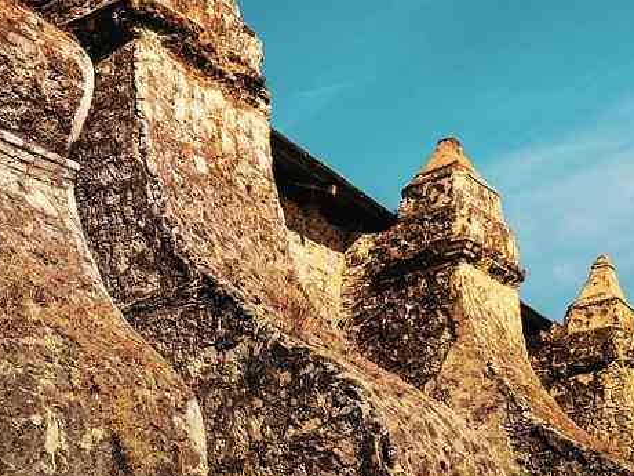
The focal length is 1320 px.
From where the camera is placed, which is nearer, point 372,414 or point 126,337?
point 126,337

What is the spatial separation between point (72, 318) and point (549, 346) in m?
10.3

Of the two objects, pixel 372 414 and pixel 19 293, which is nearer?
pixel 19 293

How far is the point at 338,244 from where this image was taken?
1163cm

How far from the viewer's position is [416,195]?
10898mm

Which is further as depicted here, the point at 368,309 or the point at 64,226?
the point at 368,309

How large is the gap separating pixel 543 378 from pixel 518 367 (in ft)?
14.5

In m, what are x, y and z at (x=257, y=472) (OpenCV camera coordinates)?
(-0.29, 1.13, 6.36)

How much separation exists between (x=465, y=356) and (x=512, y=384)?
1.33 ft

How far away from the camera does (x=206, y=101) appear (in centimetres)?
781

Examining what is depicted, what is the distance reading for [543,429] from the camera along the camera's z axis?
9.45 meters

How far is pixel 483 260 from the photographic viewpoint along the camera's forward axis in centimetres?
1037

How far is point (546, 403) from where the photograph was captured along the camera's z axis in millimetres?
10006

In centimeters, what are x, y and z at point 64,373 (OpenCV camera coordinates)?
(-85, 46, 451)

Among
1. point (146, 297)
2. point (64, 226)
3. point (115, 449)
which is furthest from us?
point (146, 297)

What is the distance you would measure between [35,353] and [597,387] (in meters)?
10.3

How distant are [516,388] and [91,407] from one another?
5.64 m

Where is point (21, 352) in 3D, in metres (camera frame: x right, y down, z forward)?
(-0.98, 0.38, 4.43)

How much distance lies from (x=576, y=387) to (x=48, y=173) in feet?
31.0

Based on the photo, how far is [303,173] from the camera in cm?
1103

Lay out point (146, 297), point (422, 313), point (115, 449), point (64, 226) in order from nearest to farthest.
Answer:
1. point (115, 449)
2. point (64, 226)
3. point (146, 297)
4. point (422, 313)

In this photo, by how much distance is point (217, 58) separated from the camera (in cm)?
787

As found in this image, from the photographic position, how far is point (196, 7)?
26.3 ft
